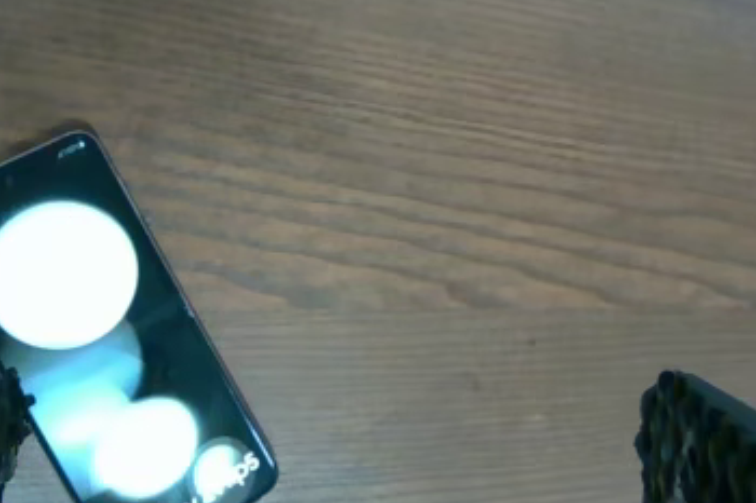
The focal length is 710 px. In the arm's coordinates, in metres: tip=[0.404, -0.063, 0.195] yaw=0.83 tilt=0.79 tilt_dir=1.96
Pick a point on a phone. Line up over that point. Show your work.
Phone: at (33, 229)
Spot straight below the gripper: (128, 363)
Error right in the picture ≈ -0.039 m
Error up in the picture ≈ 0.048 m
Picture right, in the arm's axes = (cos(yaw), sin(yaw)) = (cos(0.83), sin(0.83)) = (0.675, 0.738)
Picture up, in the arm's axes = (-sin(yaw), cos(yaw)) = (-0.738, 0.675)
Move = error right × picture right + error up × picture up = -0.039 × (0.675, 0.738) + 0.048 × (-0.738, 0.675) = (-0.062, 0.004) m
New position = tip + move = (0.404, -0.063) + (-0.062, 0.004) = (0.342, -0.059) m
Length of the move = √((-0.062)² + 0.004²) = 0.062 m
Lined up to begin with (within 0.02 m)? 0.062 ≥ 0.02, so no
